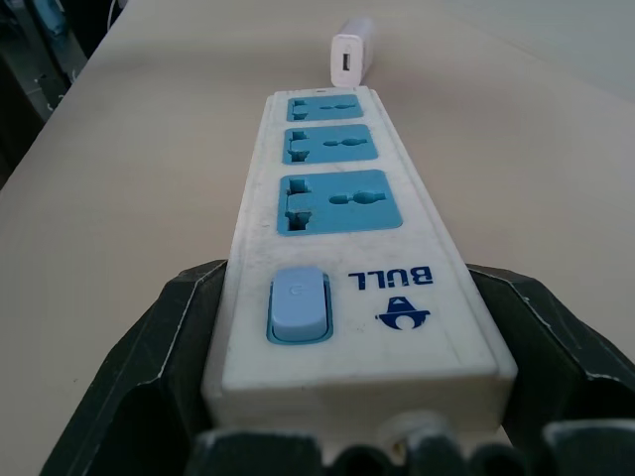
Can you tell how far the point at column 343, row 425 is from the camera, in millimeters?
68 mm
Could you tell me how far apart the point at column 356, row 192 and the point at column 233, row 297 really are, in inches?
1.9 in
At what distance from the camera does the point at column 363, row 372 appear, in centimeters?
6.6 cm
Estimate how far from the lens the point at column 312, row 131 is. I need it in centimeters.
14.8 cm
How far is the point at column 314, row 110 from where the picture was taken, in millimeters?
164 mm
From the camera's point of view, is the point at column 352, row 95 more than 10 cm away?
yes
